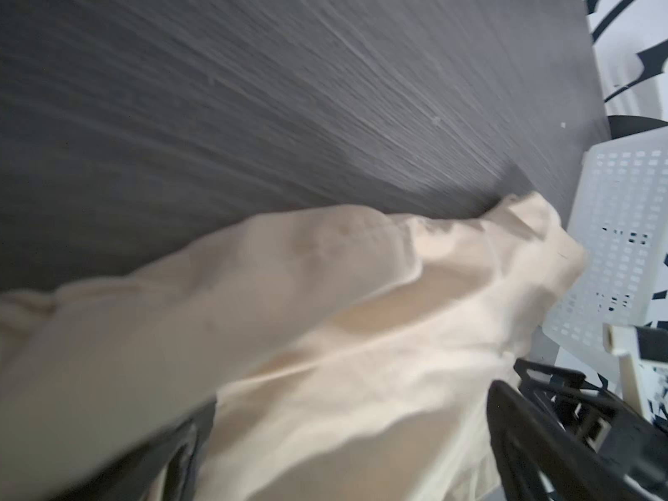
sensor-to-spot at pixel x=496, y=26 distance (cm): 18.8
depth to the spot at pixel x=350, y=120 (cm): 13.1
the spot at pixel x=160, y=55 depth value (cm): 8.4
depth at the spot at pixel x=452, y=54 (cm): 16.5
